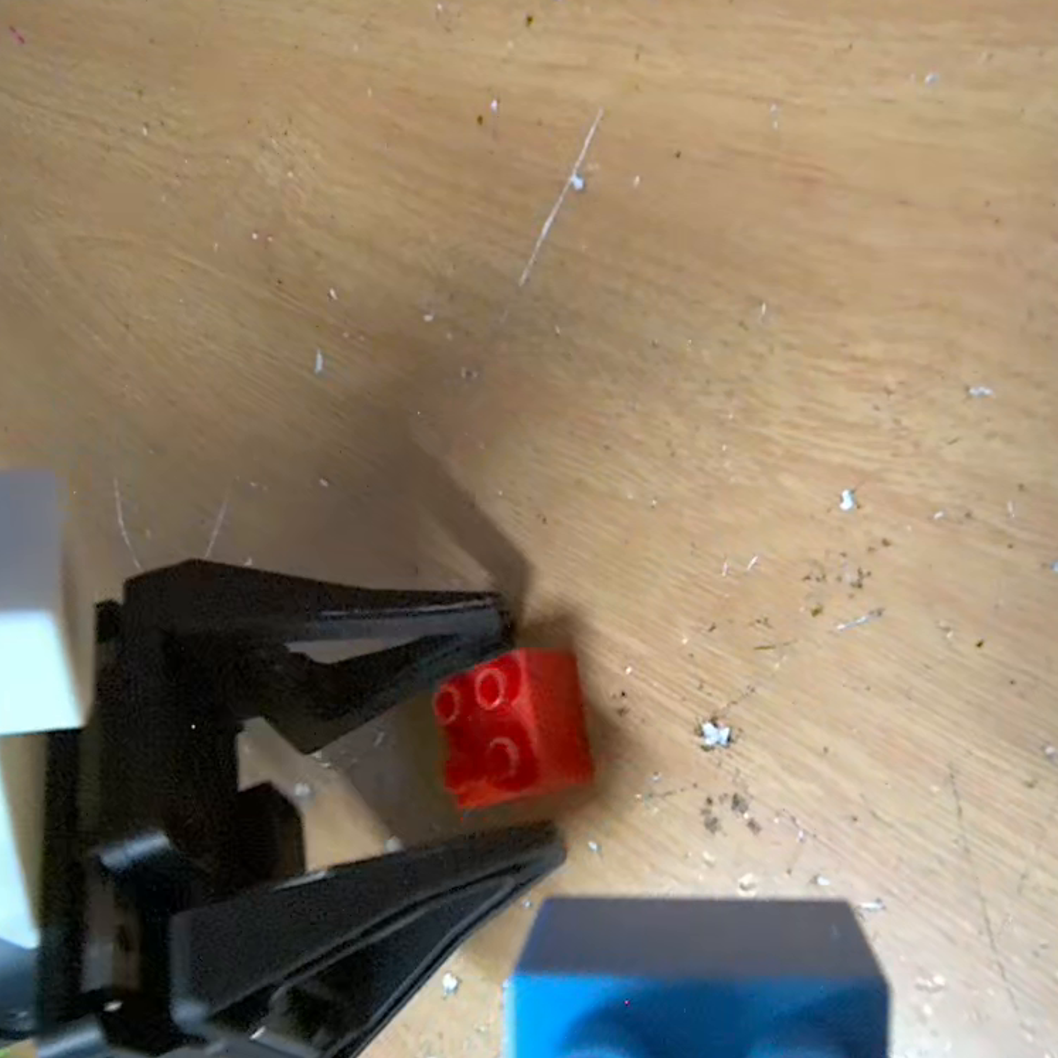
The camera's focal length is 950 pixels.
how wide is the red square located at 507,708, more than 3 inches? Format: JSON
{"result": false}

Let me know the depth of the red square located at 507,708. [inches] A rough figure will do. Format: JSON
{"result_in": 9}

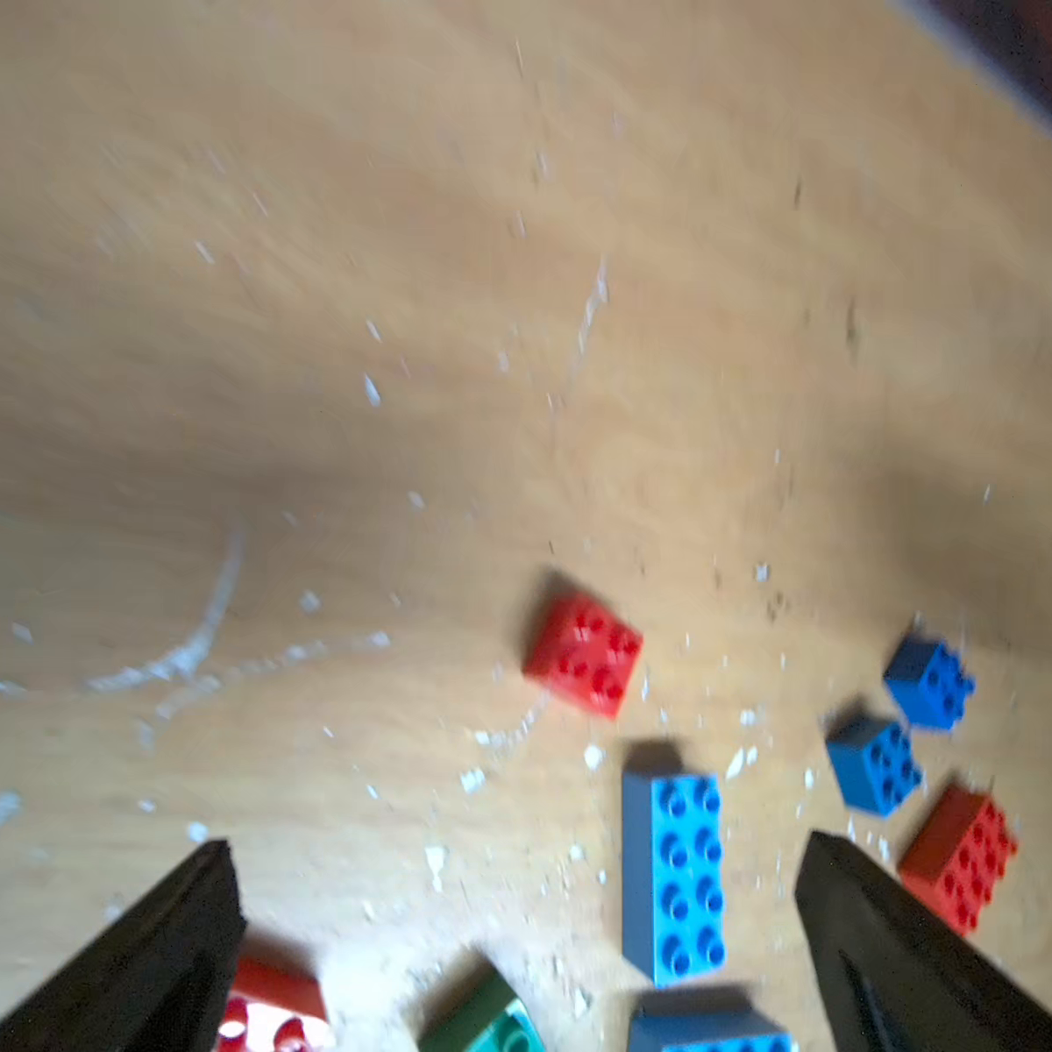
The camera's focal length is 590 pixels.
how wide is the dark blue square brick located at 869,750, more than 3 inches? Format: JSON
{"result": false}

Let me know the depth of the glossy red square brick located at 582,659. [inches] A rough figure will do. Format: JSON
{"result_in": 8}

